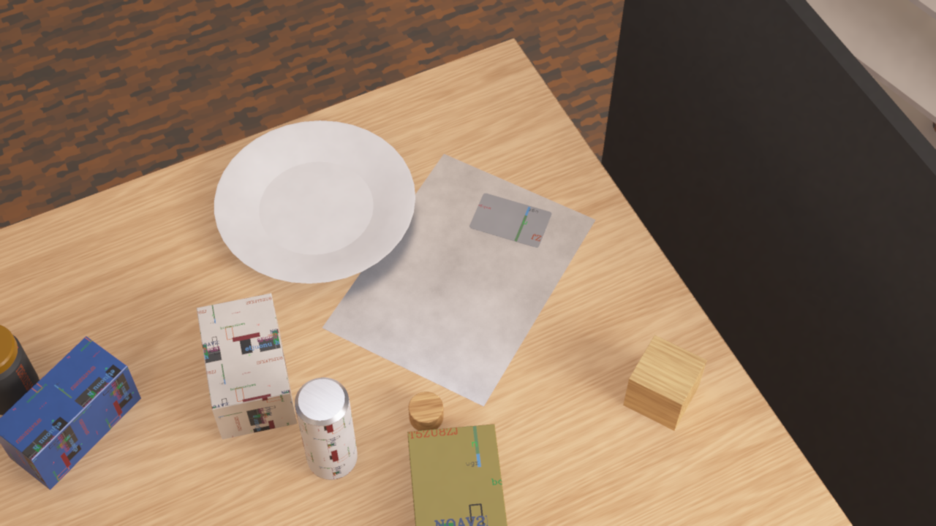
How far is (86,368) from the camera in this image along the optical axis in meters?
1.394

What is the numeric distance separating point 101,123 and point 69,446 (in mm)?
1173

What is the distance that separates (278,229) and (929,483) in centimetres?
81.1

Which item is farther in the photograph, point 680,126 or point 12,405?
point 680,126

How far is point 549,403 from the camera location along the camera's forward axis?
1456mm

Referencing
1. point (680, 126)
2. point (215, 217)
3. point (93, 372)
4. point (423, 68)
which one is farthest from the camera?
point (423, 68)

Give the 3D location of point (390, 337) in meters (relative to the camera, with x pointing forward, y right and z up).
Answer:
(1.500, -0.086, -0.083)

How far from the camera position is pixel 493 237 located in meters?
1.574

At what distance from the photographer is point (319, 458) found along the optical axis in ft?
4.461

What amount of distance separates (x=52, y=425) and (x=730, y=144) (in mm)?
877

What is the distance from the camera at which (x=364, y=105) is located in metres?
1.684

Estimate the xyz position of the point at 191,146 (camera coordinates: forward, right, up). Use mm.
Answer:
(2412, -494, 209)

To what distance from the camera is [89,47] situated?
2540 millimetres

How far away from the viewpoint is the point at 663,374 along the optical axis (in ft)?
4.616

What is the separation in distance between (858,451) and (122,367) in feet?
2.976

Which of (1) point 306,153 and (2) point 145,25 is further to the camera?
(2) point 145,25

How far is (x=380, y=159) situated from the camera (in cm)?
161.9
